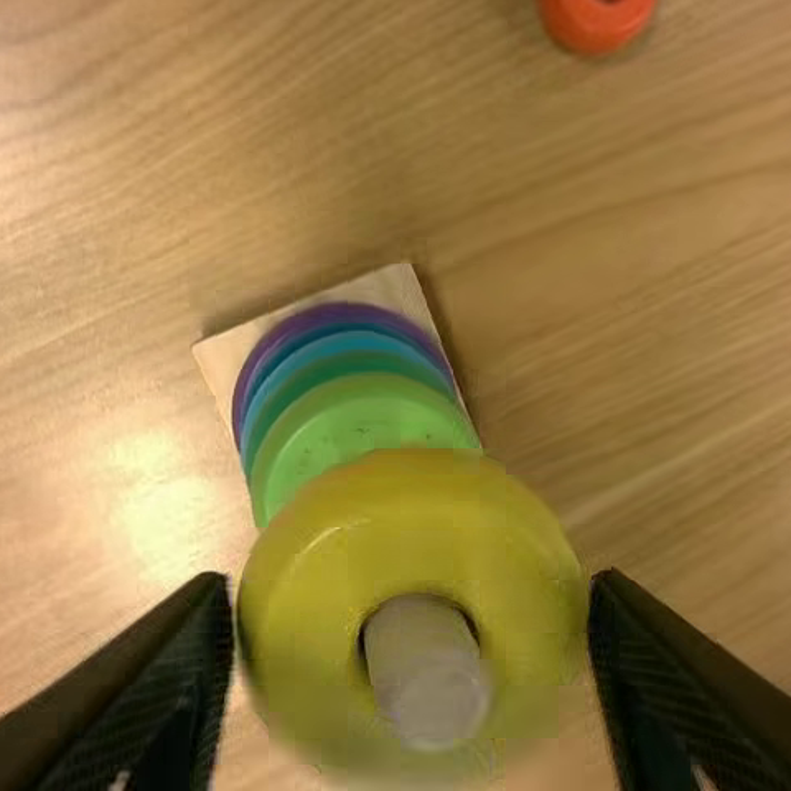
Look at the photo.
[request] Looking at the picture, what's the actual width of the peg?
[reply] 0.013 meters
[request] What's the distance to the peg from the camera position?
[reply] 0.069 meters
